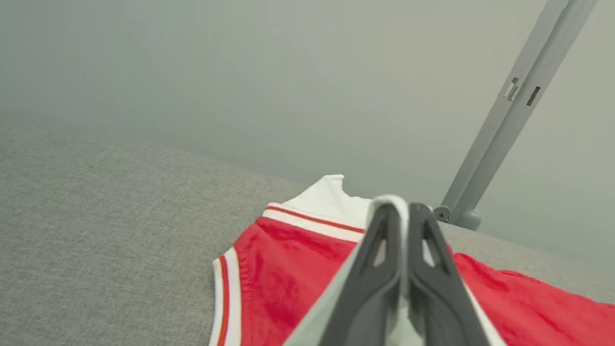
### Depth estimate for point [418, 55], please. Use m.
roughly 0.603 meters

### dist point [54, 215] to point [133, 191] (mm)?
roughly 53 millimeters

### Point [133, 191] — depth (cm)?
roughly 32.2 centimeters

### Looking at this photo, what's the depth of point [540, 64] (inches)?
roughly 23.2 inches

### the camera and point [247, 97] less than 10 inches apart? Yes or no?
no

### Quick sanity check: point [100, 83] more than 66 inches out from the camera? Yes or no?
no

